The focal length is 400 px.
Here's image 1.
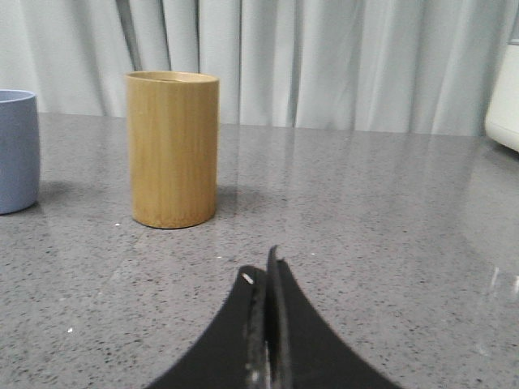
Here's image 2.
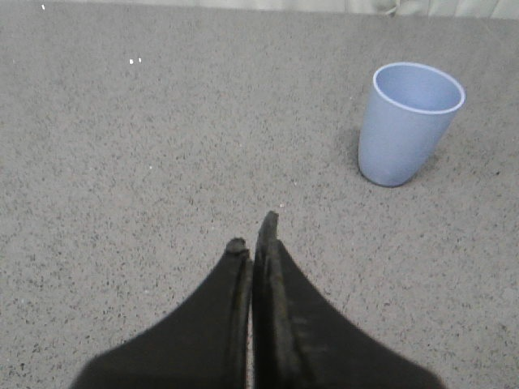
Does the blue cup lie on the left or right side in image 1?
left
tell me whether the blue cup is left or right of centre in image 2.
right
